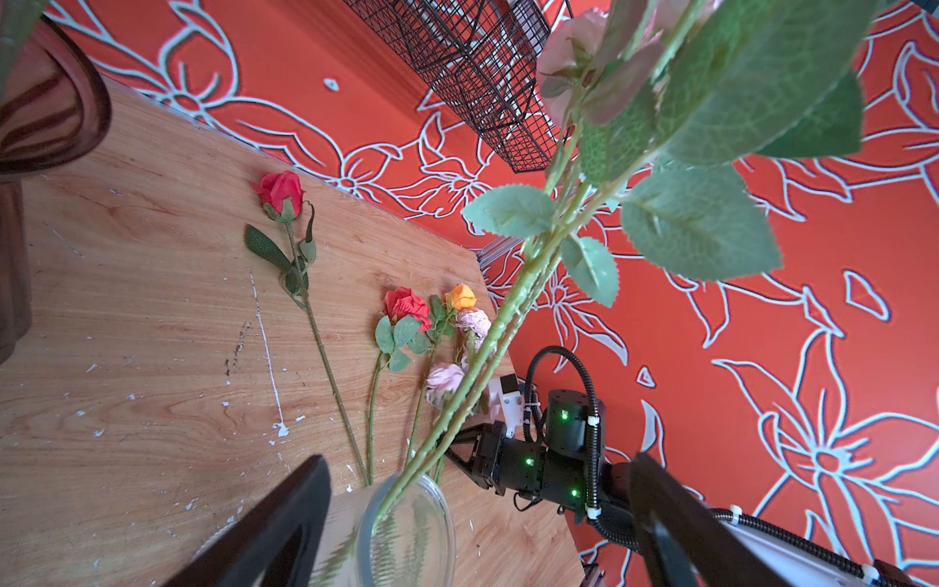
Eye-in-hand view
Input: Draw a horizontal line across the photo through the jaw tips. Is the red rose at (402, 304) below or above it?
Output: above
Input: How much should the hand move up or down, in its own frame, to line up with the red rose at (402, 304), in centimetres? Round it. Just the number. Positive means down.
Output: 17
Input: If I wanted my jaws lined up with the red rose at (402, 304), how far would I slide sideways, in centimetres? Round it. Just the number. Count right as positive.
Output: -11
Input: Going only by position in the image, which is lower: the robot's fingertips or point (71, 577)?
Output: point (71, 577)
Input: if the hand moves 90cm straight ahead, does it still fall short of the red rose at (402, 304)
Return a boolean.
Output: false
